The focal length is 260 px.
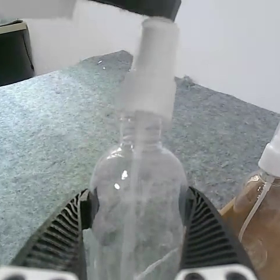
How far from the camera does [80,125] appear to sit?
471mm

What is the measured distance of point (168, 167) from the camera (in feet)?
0.39

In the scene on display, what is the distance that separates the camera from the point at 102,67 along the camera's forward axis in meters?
0.67

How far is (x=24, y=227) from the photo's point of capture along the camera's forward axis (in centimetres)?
30.8

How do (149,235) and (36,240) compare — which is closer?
(36,240)

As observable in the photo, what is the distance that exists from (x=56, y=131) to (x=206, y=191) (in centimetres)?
26.7

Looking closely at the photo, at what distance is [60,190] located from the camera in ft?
1.16

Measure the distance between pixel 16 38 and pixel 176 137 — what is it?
102.9 cm

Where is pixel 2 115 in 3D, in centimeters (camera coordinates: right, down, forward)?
(-25.5, -4.5, 50.0)

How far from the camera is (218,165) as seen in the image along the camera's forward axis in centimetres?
40.2

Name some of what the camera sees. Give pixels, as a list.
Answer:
- clear bottle (136, 174)

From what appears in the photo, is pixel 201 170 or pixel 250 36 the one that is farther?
pixel 250 36

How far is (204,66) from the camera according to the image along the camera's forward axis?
59.0cm

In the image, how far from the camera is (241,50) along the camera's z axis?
0.51 m

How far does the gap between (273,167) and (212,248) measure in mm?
135

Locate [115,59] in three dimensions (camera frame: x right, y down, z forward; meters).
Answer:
(-0.067, -0.218, 0.713)

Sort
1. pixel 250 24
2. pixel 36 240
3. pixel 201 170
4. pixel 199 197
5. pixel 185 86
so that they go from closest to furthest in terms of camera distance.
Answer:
pixel 36 240
pixel 199 197
pixel 201 170
pixel 250 24
pixel 185 86

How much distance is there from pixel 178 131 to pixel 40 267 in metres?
0.41
